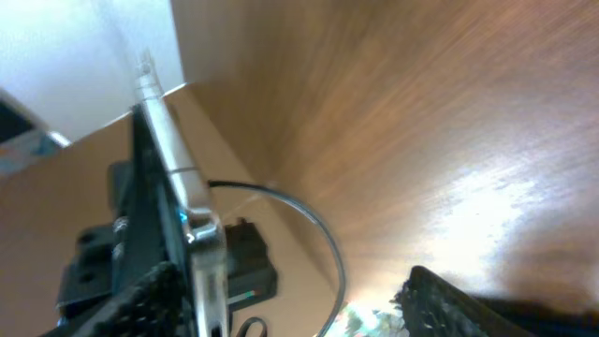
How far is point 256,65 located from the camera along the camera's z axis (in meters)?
0.49

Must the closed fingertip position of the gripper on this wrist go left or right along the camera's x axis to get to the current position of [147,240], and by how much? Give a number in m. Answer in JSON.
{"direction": "left", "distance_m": 0.061}

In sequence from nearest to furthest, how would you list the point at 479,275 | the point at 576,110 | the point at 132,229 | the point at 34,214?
the point at 132,229
the point at 576,110
the point at 479,275
the point at 34,214

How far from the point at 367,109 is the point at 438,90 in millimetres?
93

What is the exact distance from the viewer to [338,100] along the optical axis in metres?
0.37

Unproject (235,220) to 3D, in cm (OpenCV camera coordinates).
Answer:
(-17.2, 14.9, 85.4)

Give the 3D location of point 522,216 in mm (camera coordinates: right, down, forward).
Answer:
(190, 41, 253)

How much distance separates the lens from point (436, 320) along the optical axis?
0.249 ft

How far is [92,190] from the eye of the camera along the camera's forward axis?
829 mm

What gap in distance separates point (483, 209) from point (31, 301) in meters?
1.00

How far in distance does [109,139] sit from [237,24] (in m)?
0.62

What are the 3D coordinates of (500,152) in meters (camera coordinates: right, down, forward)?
(0.160, -0.012, 0.237)

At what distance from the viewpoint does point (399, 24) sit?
24.7 cm

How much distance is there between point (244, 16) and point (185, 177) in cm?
41.9

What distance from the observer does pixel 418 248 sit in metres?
0.40

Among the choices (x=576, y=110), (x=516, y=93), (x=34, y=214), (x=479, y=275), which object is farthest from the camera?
(x=34, y=214)

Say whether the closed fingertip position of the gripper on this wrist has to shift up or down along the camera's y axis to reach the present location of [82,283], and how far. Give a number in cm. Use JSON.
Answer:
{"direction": "down", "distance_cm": 2.4}

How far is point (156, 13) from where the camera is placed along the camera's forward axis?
65.1 cm

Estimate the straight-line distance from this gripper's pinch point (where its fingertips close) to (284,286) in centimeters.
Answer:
79.1

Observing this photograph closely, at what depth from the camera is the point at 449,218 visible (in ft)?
1.06

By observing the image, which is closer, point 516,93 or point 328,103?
point 516,93

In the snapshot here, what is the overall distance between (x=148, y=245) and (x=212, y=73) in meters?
0.62

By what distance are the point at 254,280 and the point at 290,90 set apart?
1.100ft

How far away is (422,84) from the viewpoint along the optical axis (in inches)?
10.24

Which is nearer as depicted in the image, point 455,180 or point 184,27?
point 455,180

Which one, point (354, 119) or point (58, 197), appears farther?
point (58, 197)

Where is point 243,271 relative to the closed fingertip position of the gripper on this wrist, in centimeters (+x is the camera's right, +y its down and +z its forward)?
(-2.7, 1.8, 6.1)
